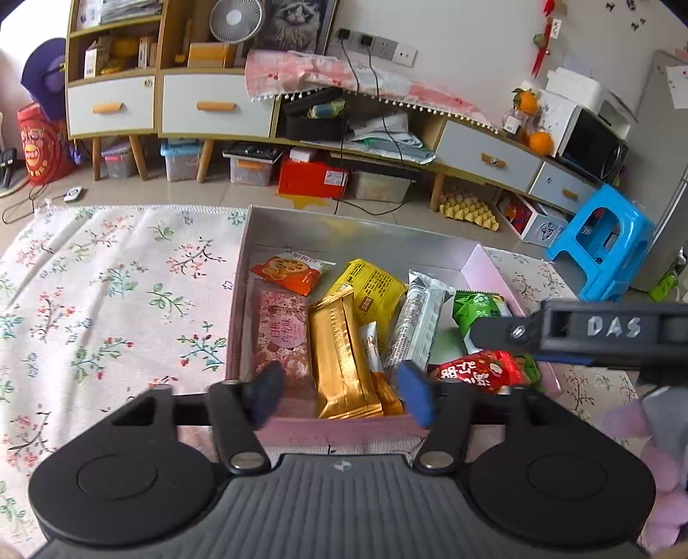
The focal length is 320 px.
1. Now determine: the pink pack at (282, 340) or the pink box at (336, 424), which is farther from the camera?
The pink pack
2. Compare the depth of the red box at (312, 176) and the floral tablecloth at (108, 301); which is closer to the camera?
The floral tablecloth
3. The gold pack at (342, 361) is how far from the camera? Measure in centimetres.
19.4cm
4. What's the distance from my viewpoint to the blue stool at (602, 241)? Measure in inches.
46.9in
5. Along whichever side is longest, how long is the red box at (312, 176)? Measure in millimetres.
228mm
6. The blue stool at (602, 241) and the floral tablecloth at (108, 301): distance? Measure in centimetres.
181.4cm
